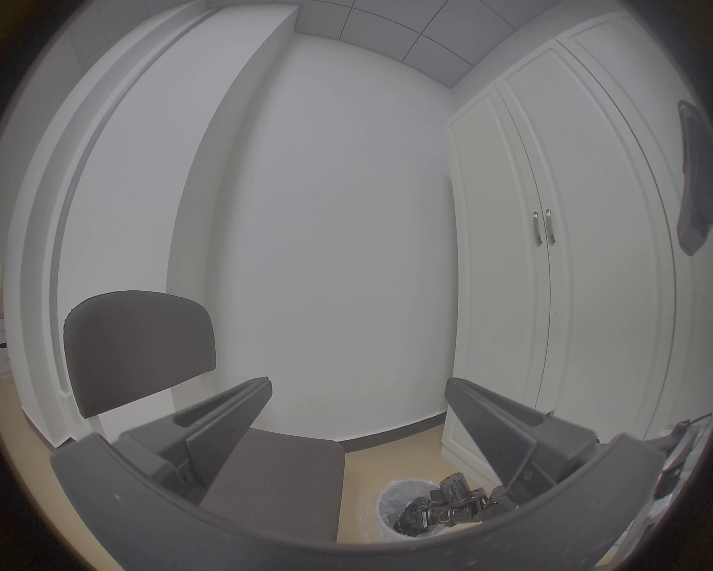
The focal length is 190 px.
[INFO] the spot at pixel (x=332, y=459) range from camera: 34.9 cm.
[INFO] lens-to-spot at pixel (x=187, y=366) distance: 33.9 cm.
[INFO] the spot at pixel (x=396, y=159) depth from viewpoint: 98.0 cm.
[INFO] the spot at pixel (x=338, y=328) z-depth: 82.3 cm.
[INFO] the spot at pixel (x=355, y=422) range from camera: 82.6 cm.
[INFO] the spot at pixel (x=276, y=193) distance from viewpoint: 75.3 cm.
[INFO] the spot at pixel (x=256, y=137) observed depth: 71.7 cm.
